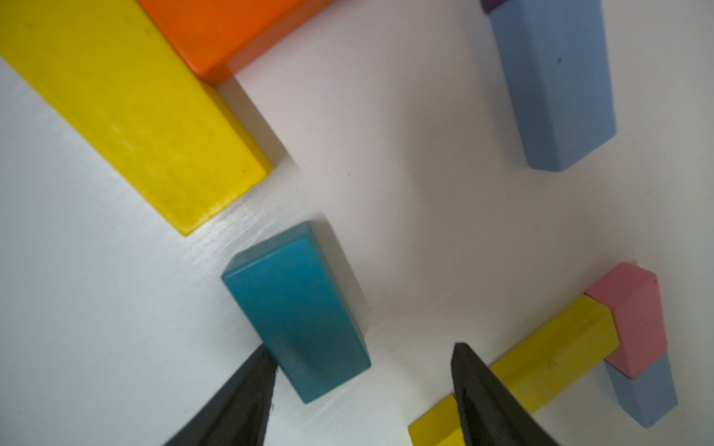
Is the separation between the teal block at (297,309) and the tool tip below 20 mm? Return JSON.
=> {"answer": false}
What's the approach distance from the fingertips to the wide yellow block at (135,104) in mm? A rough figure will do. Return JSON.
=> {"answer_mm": 7}
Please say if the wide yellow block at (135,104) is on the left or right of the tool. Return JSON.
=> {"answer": "left"}
